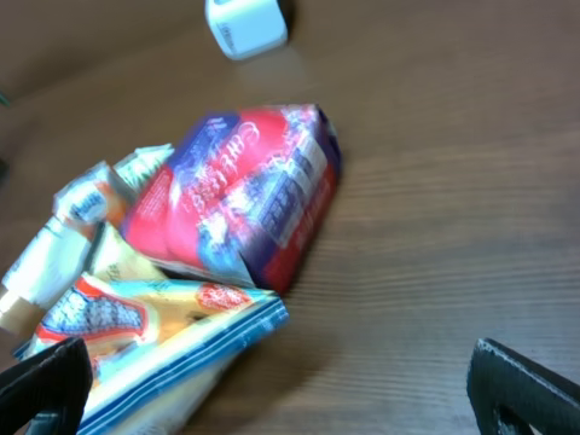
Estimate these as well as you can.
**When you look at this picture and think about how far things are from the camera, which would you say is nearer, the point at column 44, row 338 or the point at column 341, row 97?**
The point at column 44, row 338.

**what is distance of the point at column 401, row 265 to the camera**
0.23m.

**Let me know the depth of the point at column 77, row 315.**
0.22m.

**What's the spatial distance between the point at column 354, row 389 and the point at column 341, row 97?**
0.25m.

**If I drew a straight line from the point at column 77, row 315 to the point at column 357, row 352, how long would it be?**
0.16m.

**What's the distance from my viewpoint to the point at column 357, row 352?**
0.21m.

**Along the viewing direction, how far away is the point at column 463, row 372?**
0.19m.

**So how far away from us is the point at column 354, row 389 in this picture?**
0.20m.

